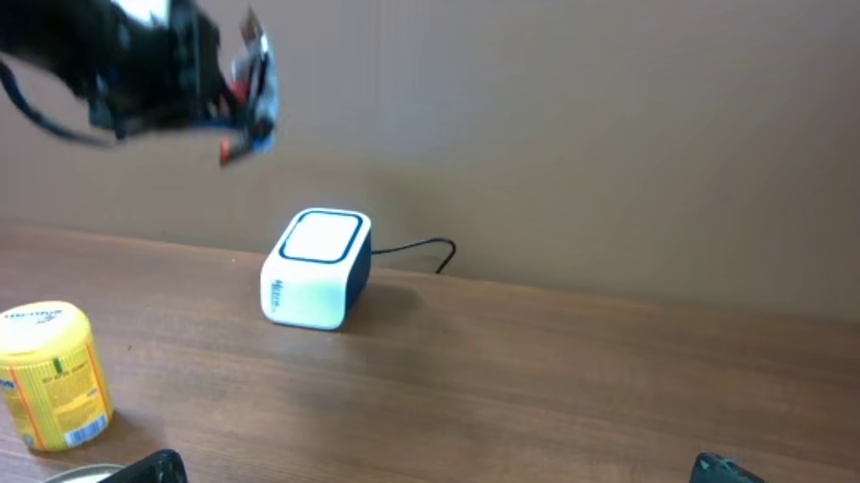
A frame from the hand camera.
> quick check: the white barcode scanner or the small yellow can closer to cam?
Pretty sure it's the small yellow can.
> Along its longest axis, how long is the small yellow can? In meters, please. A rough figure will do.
0.10 m or so.
